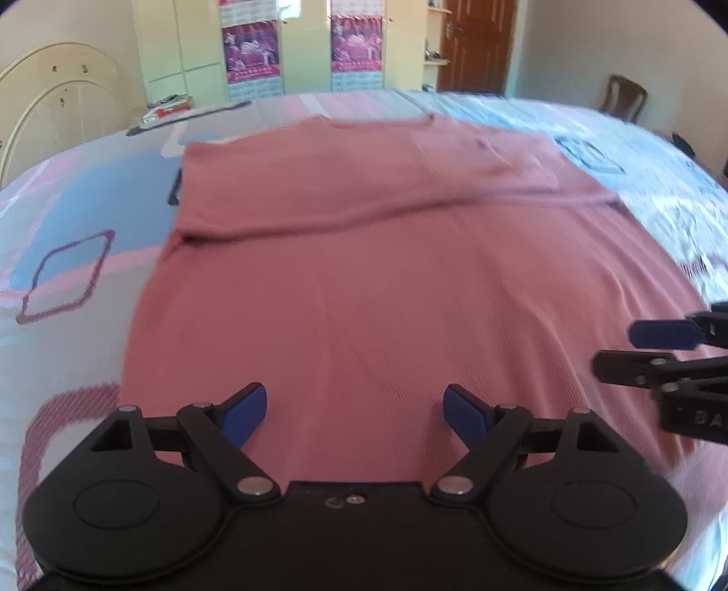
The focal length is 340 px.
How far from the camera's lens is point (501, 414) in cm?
9.7

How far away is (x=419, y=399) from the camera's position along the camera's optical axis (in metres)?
0.159

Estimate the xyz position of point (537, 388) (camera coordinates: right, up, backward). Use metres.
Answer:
(0.097, -0.043, -0.159)

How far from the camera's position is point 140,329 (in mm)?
184

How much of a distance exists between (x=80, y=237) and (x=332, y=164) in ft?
0.927

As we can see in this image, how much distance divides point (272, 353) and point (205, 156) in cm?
29.7

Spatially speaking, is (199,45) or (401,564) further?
(199,45)

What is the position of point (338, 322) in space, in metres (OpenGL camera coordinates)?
(-0.010, -0.008, -0.191)

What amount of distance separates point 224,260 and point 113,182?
0.283 metres

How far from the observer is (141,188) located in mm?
320

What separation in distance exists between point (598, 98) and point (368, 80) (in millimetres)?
1955

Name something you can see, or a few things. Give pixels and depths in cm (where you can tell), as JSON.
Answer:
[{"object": "patterned bed sheet", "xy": [68, 227]}, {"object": "brown door", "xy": [478, 41], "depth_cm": 239.3}, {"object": "pink T-shirt", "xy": [364, 272], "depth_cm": 21.8}, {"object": "chair", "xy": [626, 97]}, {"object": "cream headboard", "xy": [54, 105]}]

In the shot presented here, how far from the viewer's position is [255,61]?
185.5 centimetres

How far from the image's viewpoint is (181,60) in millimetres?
1661

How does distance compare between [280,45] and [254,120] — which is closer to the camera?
[254,120]

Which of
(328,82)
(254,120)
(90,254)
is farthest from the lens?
(328,82)

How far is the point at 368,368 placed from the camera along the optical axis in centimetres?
17.1

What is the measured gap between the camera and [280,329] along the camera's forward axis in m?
0.186
